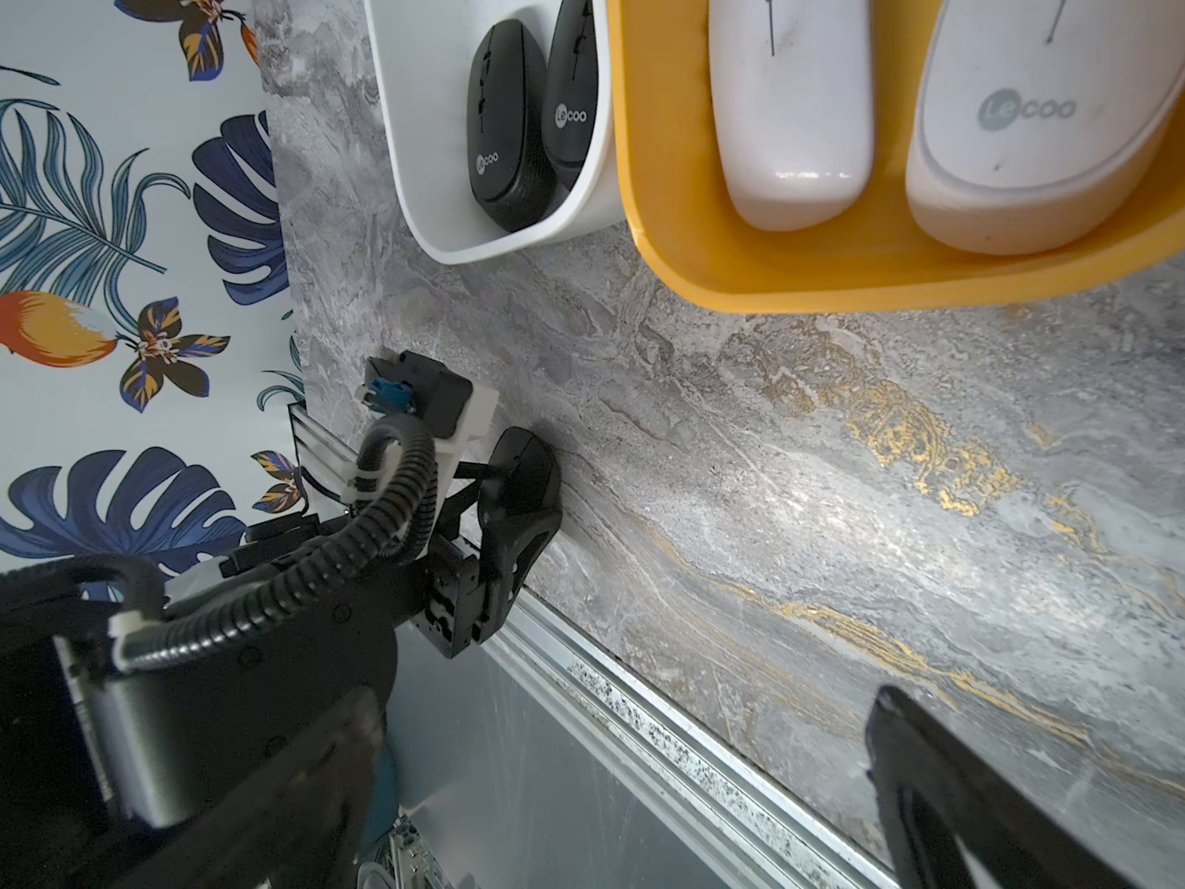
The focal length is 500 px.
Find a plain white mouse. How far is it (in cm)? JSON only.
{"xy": [792, 50], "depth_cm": 16.0}
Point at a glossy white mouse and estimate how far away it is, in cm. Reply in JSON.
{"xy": [1053, 81], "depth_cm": 12.2}
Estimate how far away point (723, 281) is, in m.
0.167
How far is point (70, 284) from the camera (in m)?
0.505
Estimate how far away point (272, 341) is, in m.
0.644
